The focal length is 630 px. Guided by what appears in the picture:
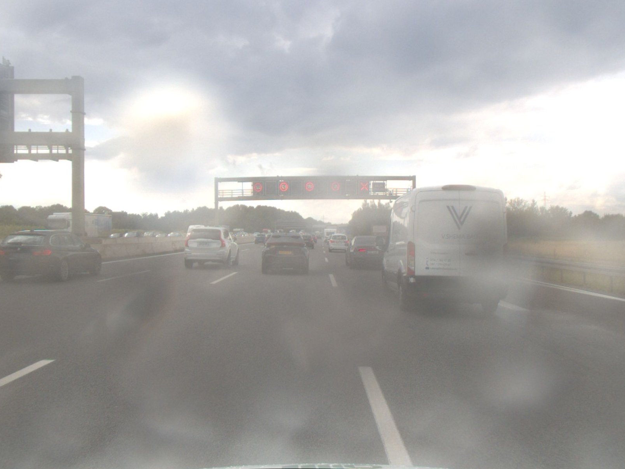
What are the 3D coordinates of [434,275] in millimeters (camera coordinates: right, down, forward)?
(2213, 702, 11453)

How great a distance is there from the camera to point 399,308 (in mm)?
13401

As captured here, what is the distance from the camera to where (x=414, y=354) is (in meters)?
8.30

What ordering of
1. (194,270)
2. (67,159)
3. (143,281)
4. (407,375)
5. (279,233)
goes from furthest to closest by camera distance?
1. (67,159)
2. (194,270)
3. (279,233)
4. (143,281)
5. (407,375)

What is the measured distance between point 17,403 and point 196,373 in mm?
1896

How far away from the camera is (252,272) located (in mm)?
25607

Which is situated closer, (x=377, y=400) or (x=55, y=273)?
(x=377, y=400)

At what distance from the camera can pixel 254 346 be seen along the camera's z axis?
28.4 ft

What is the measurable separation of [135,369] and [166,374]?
40 cm

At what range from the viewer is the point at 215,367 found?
7.30 meters

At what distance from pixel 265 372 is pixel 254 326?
3.45 meters

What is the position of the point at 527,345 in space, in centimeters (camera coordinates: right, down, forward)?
(311, 153, 920)

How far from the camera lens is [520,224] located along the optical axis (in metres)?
11.6

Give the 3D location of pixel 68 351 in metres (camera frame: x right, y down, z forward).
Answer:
(-3.15, 1.44, 8.10)

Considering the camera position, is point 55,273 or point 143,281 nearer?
point 55,273

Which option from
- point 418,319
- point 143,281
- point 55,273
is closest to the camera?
point 418,319

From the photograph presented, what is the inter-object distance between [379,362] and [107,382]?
319cm

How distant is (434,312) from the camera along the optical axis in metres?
11.5

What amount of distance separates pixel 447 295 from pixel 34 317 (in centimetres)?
740

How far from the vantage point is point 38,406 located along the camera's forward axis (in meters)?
5.50

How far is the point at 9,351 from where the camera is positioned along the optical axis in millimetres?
7943

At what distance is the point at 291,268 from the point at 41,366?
15.9 metres

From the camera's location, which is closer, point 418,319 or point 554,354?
point 554,354
